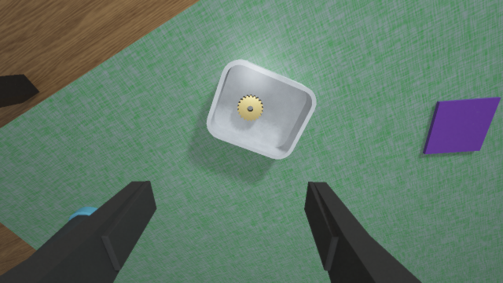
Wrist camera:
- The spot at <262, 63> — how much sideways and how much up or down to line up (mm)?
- right by 29mm, up by 43mm
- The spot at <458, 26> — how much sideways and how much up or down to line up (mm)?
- right by 334mm, up by 97mm
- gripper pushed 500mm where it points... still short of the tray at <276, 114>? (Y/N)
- N
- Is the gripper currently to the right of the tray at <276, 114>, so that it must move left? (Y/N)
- N
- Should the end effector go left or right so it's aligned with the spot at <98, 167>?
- left
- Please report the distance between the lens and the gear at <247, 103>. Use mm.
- 354mm
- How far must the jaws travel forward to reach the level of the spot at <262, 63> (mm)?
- 286mm
